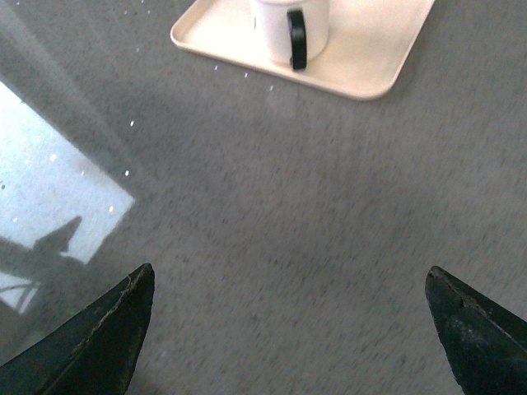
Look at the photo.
To line the gripper up with the mug, it should move 0.019 metres right and 0.056 metres up.
The along-axis distance from the fingertips to the mug works out to 0.292 metres.
